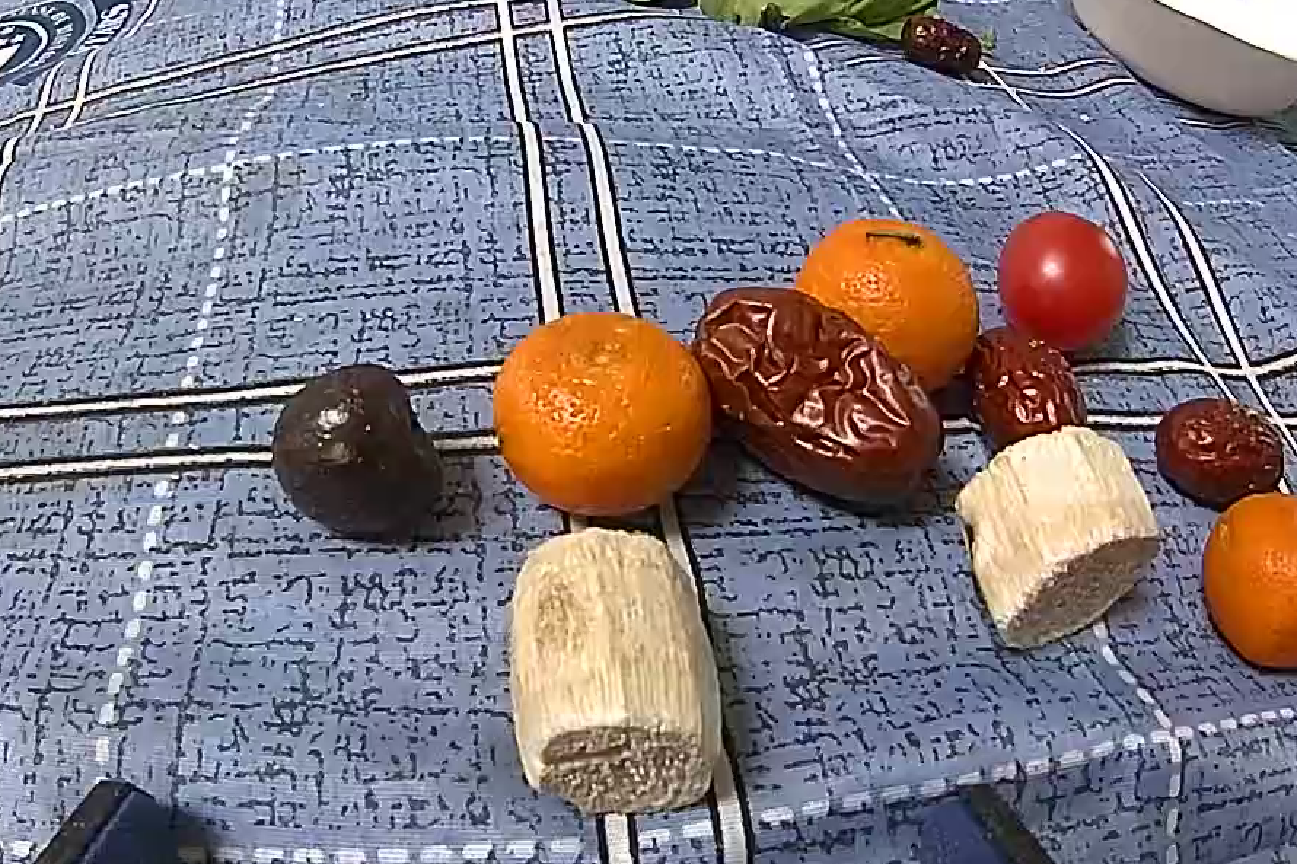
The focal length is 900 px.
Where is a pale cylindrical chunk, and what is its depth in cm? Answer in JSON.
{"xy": [611, 656], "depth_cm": 9.9}
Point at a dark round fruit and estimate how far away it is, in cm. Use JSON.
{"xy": [351, 452], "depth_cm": 12.7}
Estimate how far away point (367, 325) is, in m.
0.168
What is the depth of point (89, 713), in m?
0.120
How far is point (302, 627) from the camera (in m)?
0.129
